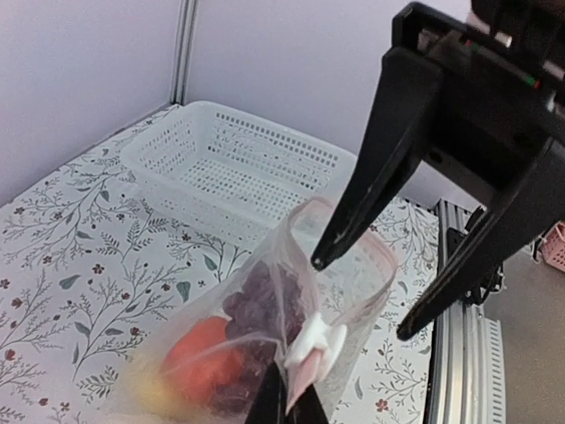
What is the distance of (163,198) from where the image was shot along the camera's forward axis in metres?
0.473

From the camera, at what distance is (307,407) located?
0.069 metres

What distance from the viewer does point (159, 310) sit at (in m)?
0.404

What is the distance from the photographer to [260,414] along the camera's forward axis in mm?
67

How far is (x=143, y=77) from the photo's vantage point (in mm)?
698

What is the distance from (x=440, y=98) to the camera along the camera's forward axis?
0.107 metres

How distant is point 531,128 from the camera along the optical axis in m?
0.085

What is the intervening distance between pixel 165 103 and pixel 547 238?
106.0 centimetres

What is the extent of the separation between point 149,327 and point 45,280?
164 millimetres

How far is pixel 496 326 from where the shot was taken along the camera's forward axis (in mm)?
505

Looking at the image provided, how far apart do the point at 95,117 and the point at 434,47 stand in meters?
0.680

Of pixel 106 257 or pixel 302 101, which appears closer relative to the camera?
pixel 106 257

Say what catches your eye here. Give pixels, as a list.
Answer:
- white zipper slider (317,345)

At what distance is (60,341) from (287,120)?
666 millimetres

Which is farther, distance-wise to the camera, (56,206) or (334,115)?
(334,115)

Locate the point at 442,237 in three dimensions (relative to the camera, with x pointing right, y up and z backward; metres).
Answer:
(0.338, -0.055, -0.669)

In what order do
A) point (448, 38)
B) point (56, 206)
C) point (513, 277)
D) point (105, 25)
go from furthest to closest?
point (513, 277) > point (105, 25) > point (56, 206) > point (448, 38)

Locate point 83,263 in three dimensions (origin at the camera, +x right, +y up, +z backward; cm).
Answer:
(-27.6, -7.3, -41.8)
